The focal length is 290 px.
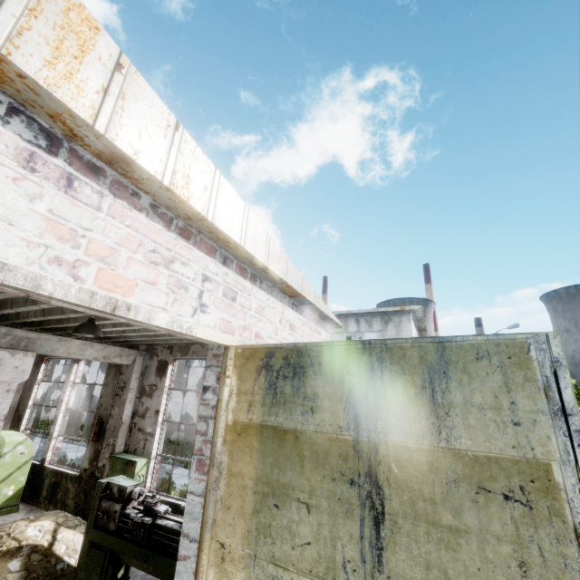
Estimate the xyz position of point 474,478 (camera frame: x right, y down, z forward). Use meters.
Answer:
(1.15, 1.18, 1.80)

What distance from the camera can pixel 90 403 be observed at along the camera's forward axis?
77.0ft

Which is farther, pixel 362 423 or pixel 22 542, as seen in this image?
pixel 22 542

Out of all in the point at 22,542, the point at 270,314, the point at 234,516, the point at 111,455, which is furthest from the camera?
the point at 111,455

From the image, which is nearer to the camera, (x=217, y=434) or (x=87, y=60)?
(x=87, y=60)

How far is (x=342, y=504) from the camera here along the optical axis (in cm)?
213

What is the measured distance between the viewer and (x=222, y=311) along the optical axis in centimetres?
316

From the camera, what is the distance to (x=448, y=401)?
200 cm

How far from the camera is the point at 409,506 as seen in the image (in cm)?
193

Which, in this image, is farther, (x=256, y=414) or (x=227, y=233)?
(x=227, y=233)

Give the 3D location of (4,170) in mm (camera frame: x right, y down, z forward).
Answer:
(-1565, -652, 1587)

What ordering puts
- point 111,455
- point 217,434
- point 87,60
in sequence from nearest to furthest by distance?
point 87,60 < point 217,434 < point 111,455

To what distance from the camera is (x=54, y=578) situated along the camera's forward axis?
5297mm

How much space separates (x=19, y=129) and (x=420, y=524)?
3.42 meters

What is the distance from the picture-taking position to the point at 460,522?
1772mm

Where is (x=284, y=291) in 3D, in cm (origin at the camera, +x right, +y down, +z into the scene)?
(-9, 2, 451)

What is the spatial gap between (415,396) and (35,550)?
308 inches

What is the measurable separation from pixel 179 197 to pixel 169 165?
25cm

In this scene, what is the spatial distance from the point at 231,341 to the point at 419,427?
2.00 metres

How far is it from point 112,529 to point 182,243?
5.94 metres

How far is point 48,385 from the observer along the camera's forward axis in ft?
87.6

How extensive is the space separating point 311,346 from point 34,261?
6.74ft

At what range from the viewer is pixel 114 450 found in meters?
7.36
